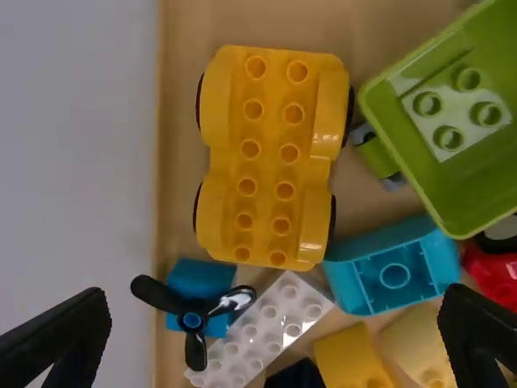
Question: Check the distance from my fingertips to the blue brick at pixel (201, 274). Report lengths in cm.
Answer: 10

Question: From the jaws, how far left or right is the yellow brick at pixel (350, 357)? Report lengths in cm.
Answer: right 4

Question: Left/right offset of the black three-bladed propeller at pixel (194, 320) with respect to the end effector? Report lengths in cm.
Answer: left 4

Question: How big is the gap between the gripper tips and the long white brick at pixel (274, 322)? Report lengths in cm.
Answer: 10

